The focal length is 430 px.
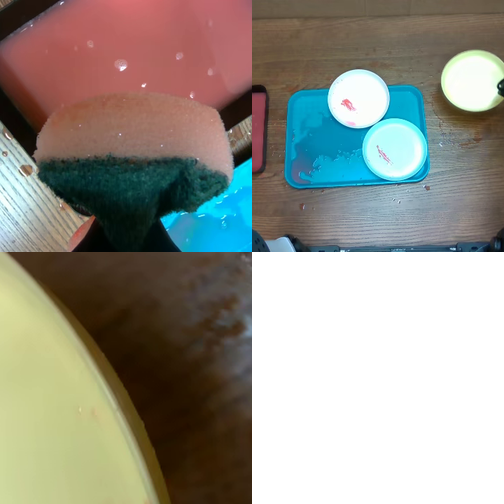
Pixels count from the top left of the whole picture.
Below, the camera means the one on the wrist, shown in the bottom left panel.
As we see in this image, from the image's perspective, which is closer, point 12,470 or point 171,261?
point 12,470

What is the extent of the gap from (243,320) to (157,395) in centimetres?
4.9

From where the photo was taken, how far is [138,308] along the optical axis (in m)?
0.19

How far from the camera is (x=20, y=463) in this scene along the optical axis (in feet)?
0.40

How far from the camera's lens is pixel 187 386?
7.22 inches

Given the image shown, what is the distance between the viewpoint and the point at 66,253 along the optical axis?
0.675 ft

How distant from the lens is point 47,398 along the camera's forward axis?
117mm

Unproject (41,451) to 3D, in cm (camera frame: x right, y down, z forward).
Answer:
(-2.2, 2.0, 11.9)

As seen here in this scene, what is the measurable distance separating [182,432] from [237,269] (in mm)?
72

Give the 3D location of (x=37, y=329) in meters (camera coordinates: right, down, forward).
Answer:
(-0.023, -0.012, 0.118)

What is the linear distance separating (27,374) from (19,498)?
0.04 m

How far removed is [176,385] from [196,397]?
0.01 m

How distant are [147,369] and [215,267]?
0.168 ft

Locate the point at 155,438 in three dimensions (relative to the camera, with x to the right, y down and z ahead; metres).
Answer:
(0.014, 0.027, 0.188)

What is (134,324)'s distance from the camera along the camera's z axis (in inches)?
7.59

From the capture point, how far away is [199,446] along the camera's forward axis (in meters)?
0.18

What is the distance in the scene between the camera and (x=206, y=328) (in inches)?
7.11

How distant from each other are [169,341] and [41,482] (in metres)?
0.09

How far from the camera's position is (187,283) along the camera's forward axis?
18.4cm
